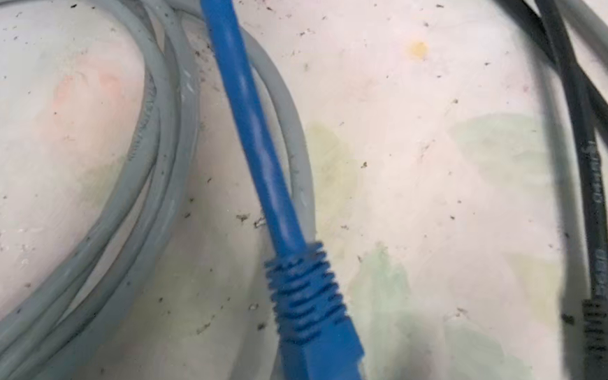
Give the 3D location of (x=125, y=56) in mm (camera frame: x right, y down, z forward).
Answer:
(-75, -52, 198)

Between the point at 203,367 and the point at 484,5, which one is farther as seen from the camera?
the point at 484,5

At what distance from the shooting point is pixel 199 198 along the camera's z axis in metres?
0.171

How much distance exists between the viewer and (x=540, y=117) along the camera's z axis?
160 millimetres

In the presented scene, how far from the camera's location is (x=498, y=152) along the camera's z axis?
0.159 m

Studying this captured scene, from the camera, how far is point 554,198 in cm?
15.1

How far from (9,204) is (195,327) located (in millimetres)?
87

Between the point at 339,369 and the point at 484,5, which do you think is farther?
the point at 484,5

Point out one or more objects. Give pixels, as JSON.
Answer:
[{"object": "blue Ethernet cable", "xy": [226, 44]}]

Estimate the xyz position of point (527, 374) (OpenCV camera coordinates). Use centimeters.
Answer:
(6.4, 4.9, 13.5)

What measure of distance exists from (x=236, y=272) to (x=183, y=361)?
0.095 feet

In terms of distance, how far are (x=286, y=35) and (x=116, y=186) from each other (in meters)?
0.084

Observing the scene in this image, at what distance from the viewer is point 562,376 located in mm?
133

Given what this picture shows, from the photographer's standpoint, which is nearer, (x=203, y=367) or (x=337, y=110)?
(x=203, y=367)

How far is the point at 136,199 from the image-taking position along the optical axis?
0.164m

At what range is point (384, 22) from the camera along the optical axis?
0.184 meters

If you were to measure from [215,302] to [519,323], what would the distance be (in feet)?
0.308

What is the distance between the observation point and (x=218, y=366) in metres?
0.149
